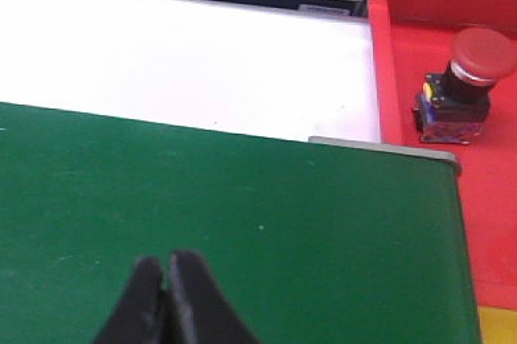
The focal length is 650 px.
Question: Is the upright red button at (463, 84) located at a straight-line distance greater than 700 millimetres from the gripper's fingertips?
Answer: no

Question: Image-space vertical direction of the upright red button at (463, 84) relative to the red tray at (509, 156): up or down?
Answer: up

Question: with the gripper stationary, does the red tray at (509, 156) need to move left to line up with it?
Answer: yes

